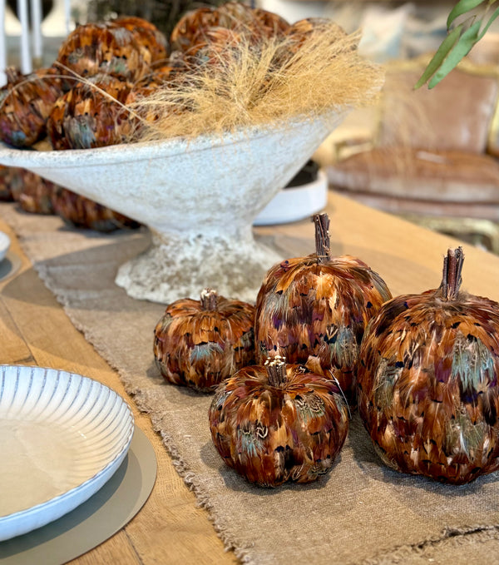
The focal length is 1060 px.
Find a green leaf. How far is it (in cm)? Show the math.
Location: (457, 53)
Edge pixels: (429, 87), (481, 20)
Size in the image = √((481 - 429)² + (87 - 20)²) = 85 px
Actual size ≈ 7.6 cm
Depth = focal length · actual size / size in the image = 1060 · 7.6 / 85 = 94.8 cm
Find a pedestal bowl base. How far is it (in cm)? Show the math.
Location: (197, 269)
Edge pixels: (117, 275), (282, 259)
Size in the image = √((282 - 117)² + (275 - 259)²) = 166 px
Actual size ≈ 22.2 cm
Depth = focal length · actual size / size in the image = 1060 · 22.2 / 166 = 141.8 cm
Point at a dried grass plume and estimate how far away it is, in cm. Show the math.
Location: (262, 85)
Edge pixels: (132, 110), (382, 67)
Size in the image = √((382 - 132)² + (110 - 67)²) = 254 px
Actual size ≈ 29.6 cm
Depth = focal length · actual size / size in the image = 1060 · 29.6 / 254 = 123.5 cm
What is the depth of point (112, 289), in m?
1.46
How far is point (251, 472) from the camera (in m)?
0.98
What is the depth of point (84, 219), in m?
1.70
